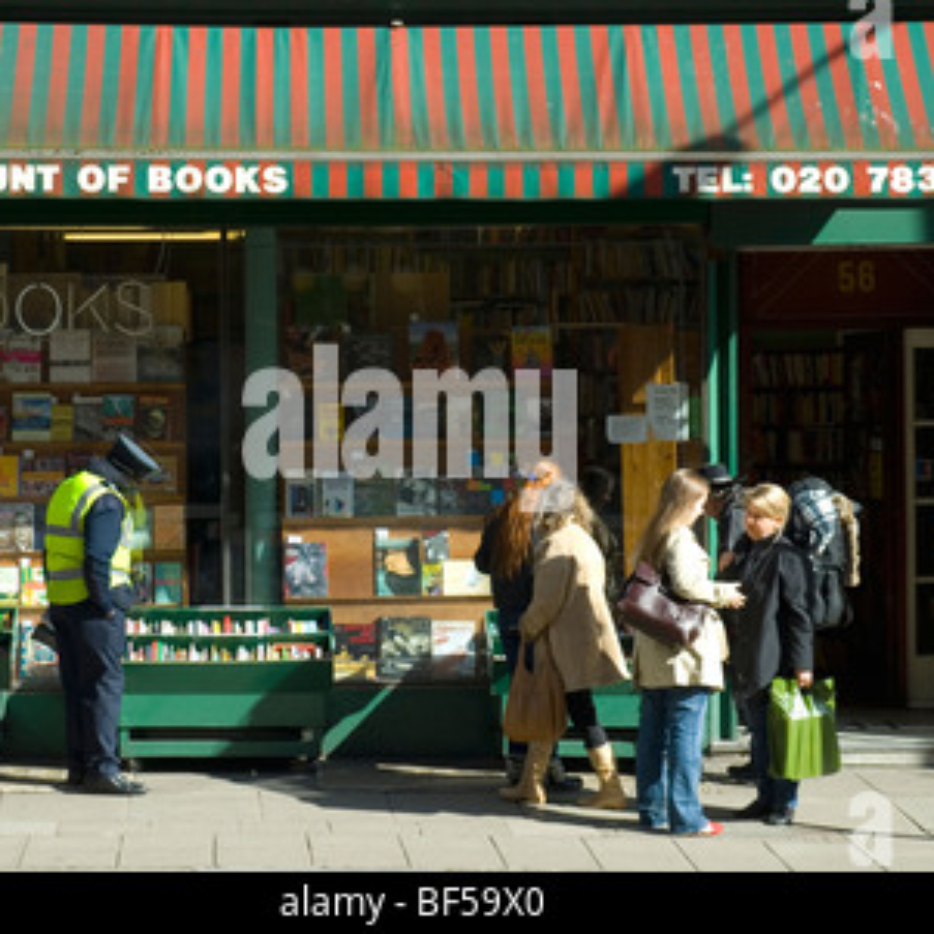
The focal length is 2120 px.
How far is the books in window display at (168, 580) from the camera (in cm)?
1251.6
